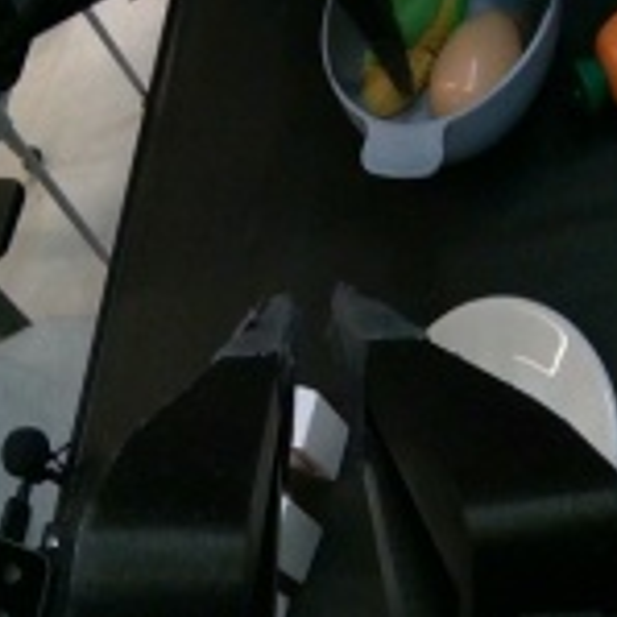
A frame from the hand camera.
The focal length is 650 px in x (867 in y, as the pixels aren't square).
[request] Point to the egg. (Use "None" if it's out of view.)
[reply] (482, 72)
[request] What depth would a depth sensor at the camera report for the spot at (432, 217) in meters? Reply in plain English.
[reply] The distance from the camera to the spot at (432, 217) is 0.365 metres.
